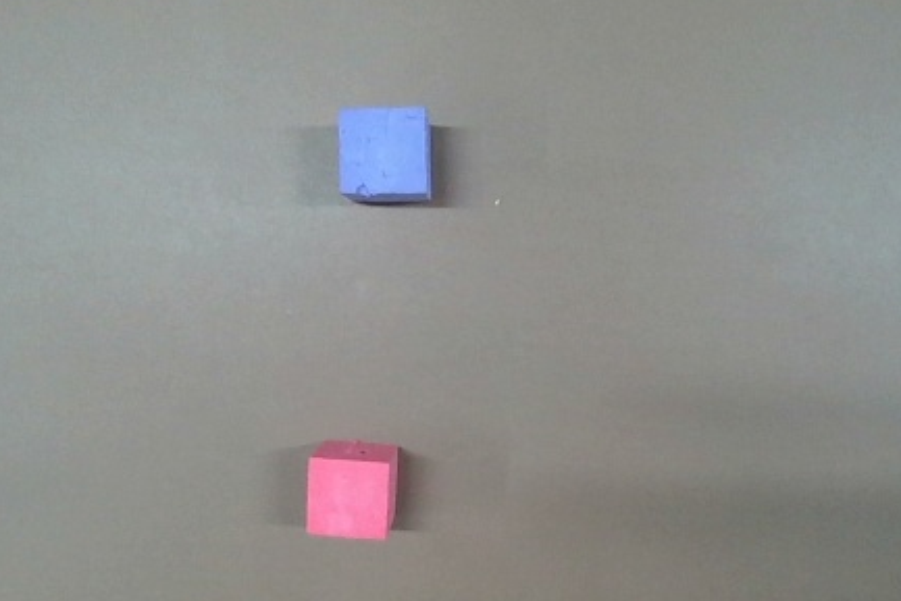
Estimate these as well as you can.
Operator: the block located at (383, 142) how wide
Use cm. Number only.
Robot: 6.2
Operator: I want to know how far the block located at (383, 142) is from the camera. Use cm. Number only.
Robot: 56.1
